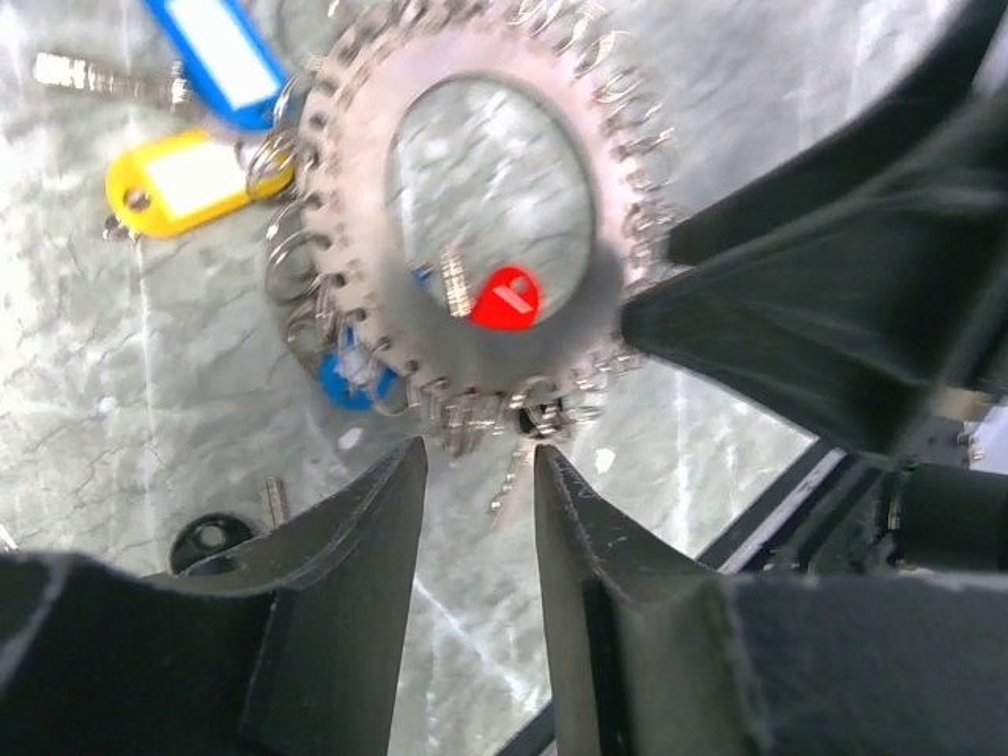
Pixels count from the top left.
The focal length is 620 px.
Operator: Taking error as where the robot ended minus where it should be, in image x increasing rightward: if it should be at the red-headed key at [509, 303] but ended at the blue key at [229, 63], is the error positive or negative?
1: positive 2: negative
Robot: 2
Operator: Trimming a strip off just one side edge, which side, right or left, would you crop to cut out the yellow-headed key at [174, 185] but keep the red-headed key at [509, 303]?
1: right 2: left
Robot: 2
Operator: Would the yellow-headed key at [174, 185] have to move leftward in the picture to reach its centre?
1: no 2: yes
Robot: 1
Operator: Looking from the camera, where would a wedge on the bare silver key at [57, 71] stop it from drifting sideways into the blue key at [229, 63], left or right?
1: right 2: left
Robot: 1
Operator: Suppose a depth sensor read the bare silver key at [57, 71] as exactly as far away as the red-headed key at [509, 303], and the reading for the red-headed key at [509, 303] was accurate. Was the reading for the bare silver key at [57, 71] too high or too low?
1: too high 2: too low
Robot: 1
